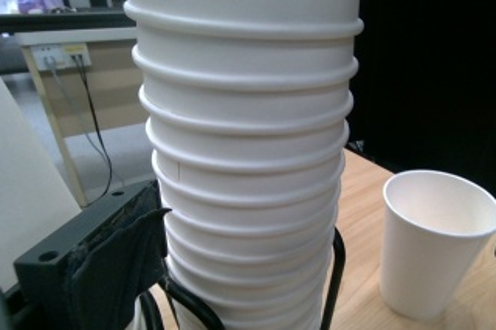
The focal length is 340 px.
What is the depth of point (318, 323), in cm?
20.9
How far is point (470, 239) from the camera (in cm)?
22.7
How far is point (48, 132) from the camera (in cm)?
210.8
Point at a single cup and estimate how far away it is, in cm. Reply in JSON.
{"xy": [436, 245], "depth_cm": 23.5}
